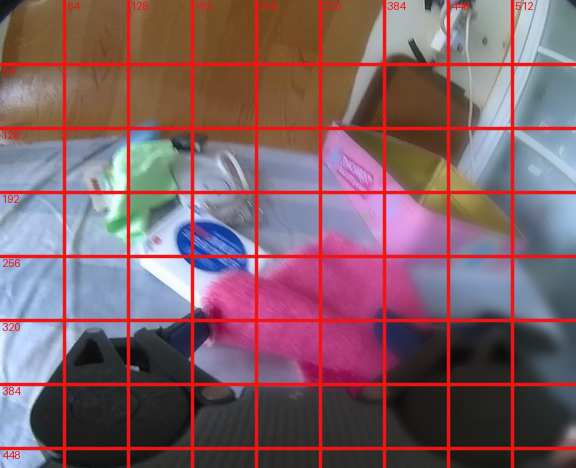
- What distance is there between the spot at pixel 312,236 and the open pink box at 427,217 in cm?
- 11.7 centimetres.
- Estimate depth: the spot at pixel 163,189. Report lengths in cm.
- 23.4 centimetres.
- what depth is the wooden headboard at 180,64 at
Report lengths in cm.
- 34.8 centimetres.
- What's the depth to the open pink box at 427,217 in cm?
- 23.1 centimetres.
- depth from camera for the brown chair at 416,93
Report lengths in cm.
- 46.7 centimetres.
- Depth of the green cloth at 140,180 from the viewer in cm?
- 21.3 centimetres.
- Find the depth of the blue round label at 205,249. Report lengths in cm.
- 21.1 centimetres.
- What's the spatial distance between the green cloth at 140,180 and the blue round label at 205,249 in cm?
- 8.9 centimetres.
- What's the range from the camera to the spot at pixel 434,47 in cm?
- 40.6 centimetres.
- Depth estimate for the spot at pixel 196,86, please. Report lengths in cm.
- 38.0 centimetres.
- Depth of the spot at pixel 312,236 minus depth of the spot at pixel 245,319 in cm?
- 13.2 centimetres.
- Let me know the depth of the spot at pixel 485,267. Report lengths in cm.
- 30.9 centimetres.
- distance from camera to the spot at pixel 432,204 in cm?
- 50.1 centimetres.
